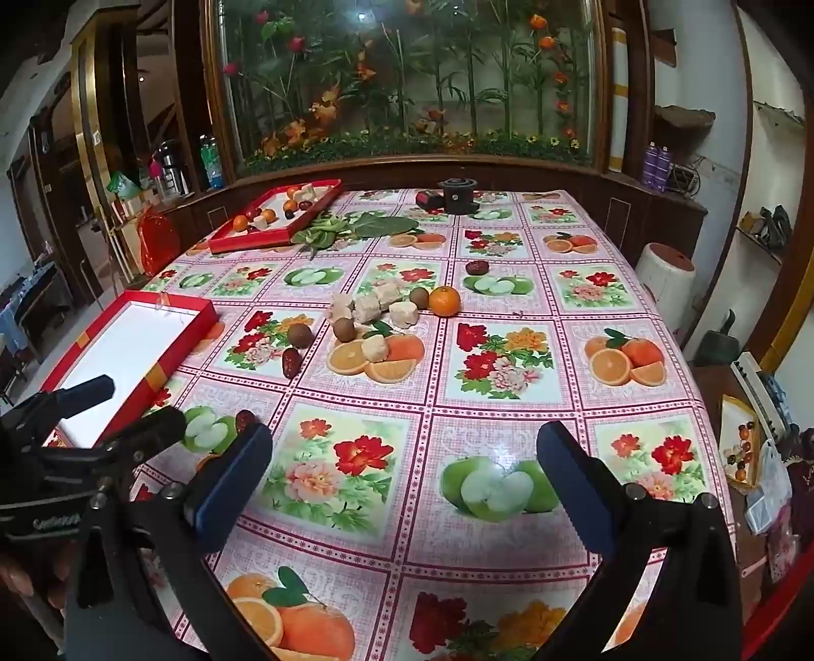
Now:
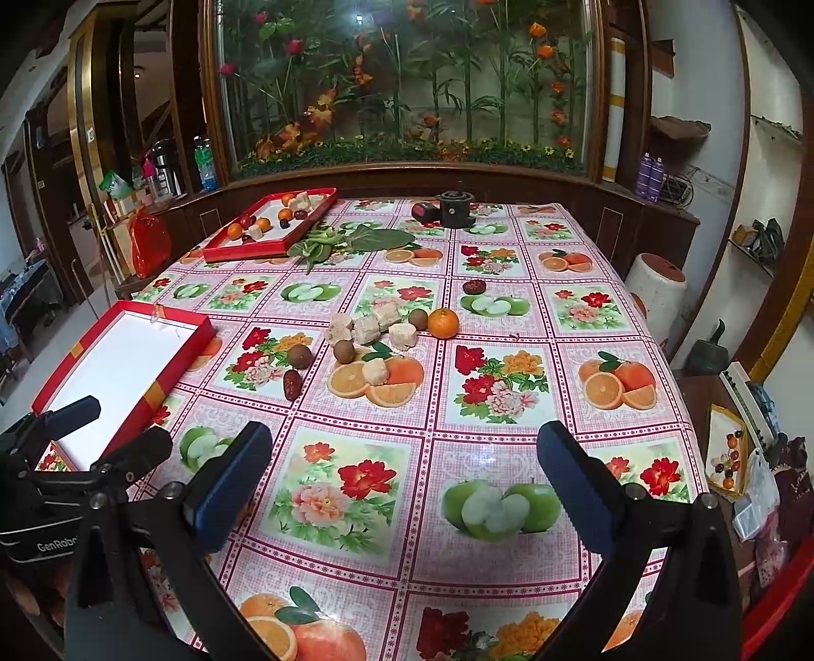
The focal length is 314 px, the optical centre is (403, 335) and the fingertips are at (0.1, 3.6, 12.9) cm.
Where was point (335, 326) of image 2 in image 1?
[335, 305]
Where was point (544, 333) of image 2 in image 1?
[548, 311]
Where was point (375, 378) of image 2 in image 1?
[374, 354]
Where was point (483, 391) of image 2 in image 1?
[485, 367]
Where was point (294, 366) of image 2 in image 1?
[294, 345]
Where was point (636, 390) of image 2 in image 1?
[644, 366]
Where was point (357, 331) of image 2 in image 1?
[358, 310]
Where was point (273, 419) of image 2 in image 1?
[271, 396]
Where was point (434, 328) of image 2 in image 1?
[435, 306]
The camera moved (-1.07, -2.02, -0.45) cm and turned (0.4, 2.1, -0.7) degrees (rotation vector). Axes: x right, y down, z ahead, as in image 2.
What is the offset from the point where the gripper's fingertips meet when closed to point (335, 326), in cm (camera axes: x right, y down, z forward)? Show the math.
Same point in image 1: (335, 305)
Lens distortion: small
With the camera's turn undone = (335, 305) rotated by (-0.4, -2.1, 0.7) degrees = (323, 306)
Disparity in y = 306 - 326 = -20 px
Pixels from centre = 306 - 335 = -29 px
Depth = (focal length * move down - pixels from centre * move ahead) / disparity = (314 * (-2.02) - (-29) * (-0.45)) / (-20) = (-634.28 - 13.05) / (-20) = -647.33 / (-20) = 32.4 cm
Right of the camera ≈ -7.2 cm
Down from the camera ≈ -1.0 cm
Offset = (right, down, depth) - fingertips = (-7.2, -1.0, 32.4) - (0.1, 3.6, 12.9) = (-7.3, -4.6, 19.5) cm
Would the fingertips close on that exact spot? no
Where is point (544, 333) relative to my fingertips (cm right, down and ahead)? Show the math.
Same point in image 1: (548, 311)
Lens distortion: too large to triangulate
Depth by eye ≈ 32.5 cm
Right of the camera ≈ 15.8 cm
Down from the camera ≈ -0.2 cm
Offset = (right, down, depth) - fingertips = (15.8, -0.2, 32.5) - (0.1, 3.6, 12.9) = (15.7, -3.8, 19.6) cm
Would the fingertips close on that exact spot? no
